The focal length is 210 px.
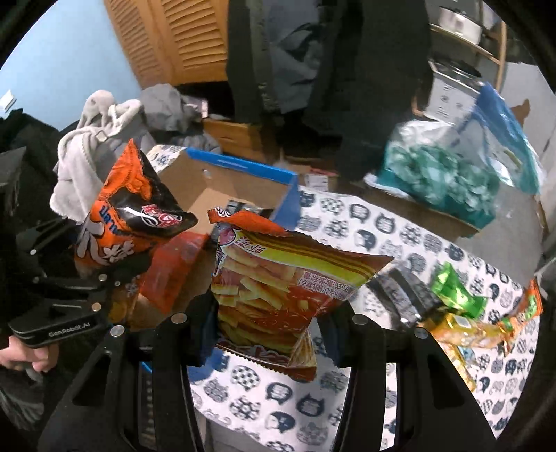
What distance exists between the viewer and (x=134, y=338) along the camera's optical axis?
67 millimetres

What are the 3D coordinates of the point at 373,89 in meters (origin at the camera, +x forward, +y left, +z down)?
(0.309, -0.196, -0.255)

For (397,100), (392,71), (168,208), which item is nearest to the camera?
(168,208)

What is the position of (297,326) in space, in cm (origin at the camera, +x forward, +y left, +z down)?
(8.5, -1.2, 4.4)

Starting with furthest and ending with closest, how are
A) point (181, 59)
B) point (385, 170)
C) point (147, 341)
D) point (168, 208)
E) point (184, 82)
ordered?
point (184, 82) > point (181, 59) > point (385, 170) > point (168, 208) > point (147, 341)

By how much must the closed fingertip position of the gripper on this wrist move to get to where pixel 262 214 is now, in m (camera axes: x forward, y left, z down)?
(0.227, 0.012, -0.054)

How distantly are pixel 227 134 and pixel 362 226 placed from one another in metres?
0.774

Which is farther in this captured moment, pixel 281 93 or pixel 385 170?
pixel 281 93

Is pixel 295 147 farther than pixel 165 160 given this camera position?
Yes

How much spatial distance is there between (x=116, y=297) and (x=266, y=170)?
0.244 meters

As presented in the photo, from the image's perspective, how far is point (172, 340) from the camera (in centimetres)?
6.5

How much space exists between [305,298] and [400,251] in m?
0.302

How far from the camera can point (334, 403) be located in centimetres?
20.9

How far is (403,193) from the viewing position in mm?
408

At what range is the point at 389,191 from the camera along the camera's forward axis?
42.7 centimetres

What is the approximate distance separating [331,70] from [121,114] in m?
0.620

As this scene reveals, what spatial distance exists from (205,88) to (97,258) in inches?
39.28

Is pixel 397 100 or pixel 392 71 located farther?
pixel 397 100

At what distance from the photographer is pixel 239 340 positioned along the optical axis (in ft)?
0.299

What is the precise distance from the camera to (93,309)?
90 millimetres

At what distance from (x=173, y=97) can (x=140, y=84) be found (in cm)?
44.8

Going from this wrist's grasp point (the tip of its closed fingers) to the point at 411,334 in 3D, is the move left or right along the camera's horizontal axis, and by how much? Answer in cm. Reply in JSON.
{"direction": "right", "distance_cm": 5.6}

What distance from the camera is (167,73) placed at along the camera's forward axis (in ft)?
2.302

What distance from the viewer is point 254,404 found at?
0.215 m

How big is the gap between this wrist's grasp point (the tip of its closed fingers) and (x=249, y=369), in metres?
0.200

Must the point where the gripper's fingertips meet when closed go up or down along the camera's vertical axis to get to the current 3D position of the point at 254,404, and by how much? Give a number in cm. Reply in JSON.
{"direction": "down", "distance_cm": 20.6}

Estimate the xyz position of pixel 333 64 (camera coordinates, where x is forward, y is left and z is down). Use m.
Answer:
(0.398, -0.156, -0.391)
